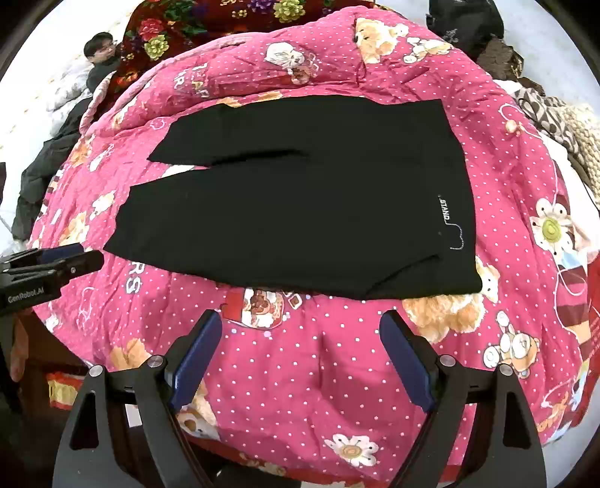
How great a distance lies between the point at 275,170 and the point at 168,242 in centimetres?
19.4

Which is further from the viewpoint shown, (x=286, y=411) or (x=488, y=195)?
(x=488, y=195)

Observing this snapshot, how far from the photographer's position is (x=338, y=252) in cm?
25.5

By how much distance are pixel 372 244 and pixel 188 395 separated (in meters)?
0.230

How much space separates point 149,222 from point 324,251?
0.304 m

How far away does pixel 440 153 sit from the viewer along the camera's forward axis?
0.278m

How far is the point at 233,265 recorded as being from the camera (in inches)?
10.86

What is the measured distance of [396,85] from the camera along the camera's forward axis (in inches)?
13.28

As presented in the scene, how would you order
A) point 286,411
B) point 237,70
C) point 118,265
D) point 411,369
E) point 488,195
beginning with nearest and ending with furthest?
point 411,369 → point 286,411 → point 488,195 → point 118,265 → point 237,70

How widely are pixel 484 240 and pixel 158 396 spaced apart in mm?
342

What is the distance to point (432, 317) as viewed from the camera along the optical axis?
214 mm

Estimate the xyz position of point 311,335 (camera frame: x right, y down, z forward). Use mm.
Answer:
(13, 87, 228)

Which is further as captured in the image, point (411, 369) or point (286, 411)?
point (286, 411)

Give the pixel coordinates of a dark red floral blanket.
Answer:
(180, 29)

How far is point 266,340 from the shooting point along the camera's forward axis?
0.234 meters

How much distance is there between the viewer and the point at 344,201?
27.8 cm

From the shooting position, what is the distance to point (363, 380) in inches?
7.60

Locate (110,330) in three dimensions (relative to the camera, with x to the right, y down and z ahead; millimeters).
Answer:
(-315, 131, 272)
